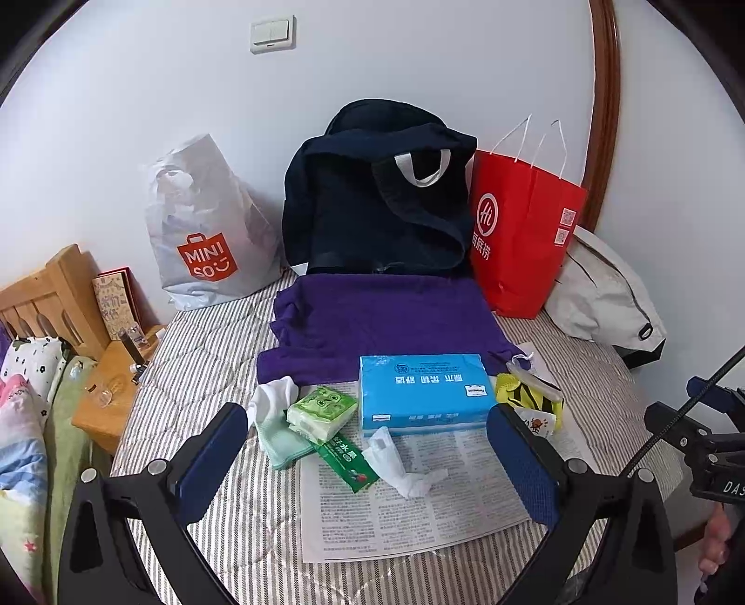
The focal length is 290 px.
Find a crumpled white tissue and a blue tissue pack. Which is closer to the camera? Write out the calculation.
Crumpled white tissue: pixel (401, 470), depth ~ 27.1 cm
Blue tissue pack: pixel (425, 390), depth ~ 30.6 cm
Compare the depths: 27.1 < 30.6
Closer: crumpled white tissue
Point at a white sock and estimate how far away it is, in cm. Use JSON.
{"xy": [273, 400], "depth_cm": 30.5}
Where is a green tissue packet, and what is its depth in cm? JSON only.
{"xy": [321, 412], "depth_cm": 29.1}
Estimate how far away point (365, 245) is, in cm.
54.8
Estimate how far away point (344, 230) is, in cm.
54.5
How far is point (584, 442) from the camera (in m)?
0.295
